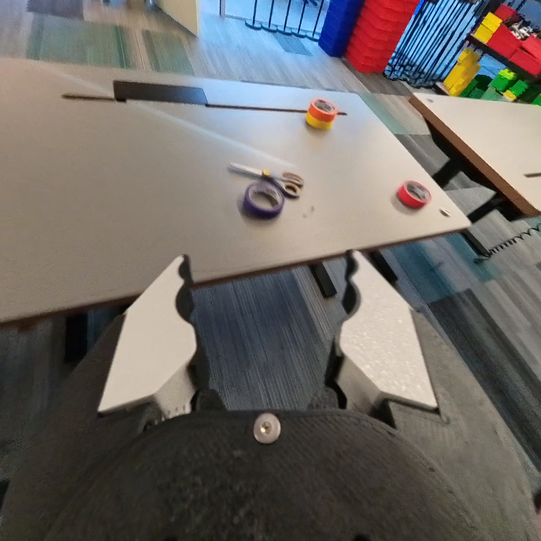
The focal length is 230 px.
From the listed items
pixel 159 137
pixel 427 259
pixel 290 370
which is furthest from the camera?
pixel 427 259

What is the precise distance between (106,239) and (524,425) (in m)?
2.062

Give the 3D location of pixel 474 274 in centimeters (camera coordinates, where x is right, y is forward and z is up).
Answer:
(155.4, 173.0, -3.1)

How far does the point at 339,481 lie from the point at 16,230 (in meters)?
0.582

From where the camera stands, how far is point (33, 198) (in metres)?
0.428

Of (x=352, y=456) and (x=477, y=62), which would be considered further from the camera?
(x=477, y=62)

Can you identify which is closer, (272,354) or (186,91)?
(186,91)

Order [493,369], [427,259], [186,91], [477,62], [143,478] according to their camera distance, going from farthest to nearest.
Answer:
[477,62] → [427,259] → [493,369] → [186,91] → [143,478]

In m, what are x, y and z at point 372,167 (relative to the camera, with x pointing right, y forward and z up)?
(0.338, 0.750, 0.340)

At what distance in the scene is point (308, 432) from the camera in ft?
0.162

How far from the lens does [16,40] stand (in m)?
1.887

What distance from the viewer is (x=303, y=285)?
4.428 ft

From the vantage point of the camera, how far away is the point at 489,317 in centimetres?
155.3

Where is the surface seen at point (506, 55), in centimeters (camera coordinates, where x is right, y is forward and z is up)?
(294.9, 283.3, 268.9)

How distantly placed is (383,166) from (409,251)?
3.787ft

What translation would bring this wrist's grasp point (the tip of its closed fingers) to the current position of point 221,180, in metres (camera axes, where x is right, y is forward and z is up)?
(-0.121, 0.412, 0.211)

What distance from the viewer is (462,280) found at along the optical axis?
1669 millimetres

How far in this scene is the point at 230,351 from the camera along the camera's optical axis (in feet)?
3.549

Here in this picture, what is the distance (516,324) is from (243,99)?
2.184 m

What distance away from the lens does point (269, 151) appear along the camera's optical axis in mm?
666

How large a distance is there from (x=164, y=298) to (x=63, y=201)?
51.7 centimetres

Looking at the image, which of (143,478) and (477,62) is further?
(477,62)

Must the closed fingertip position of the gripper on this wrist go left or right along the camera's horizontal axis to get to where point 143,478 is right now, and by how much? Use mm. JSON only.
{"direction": "left", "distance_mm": 22}

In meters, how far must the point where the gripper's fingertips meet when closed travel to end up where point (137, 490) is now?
0.126

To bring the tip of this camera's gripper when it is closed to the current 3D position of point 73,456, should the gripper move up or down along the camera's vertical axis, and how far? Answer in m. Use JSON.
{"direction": "down", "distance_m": 0.054}

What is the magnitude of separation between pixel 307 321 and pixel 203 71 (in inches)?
107.43

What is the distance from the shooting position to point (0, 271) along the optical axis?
1.167 feet
